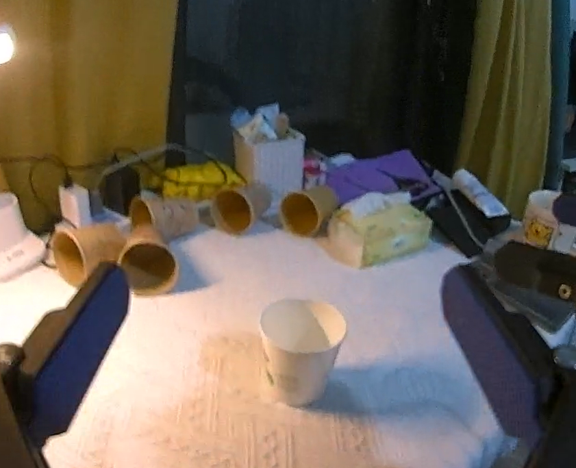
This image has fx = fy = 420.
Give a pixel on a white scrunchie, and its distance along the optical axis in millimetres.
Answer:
This image doesn't seem to have a white scrunchie in it.
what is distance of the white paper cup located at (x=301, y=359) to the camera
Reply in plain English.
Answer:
It's about 319 mm away.
